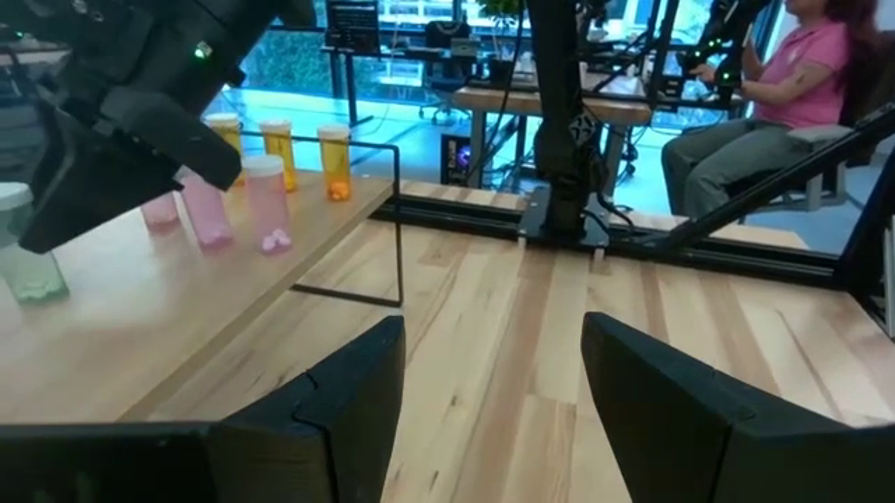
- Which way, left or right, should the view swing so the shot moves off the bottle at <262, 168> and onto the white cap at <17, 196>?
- left
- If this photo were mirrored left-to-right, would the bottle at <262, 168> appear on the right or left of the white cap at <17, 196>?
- left
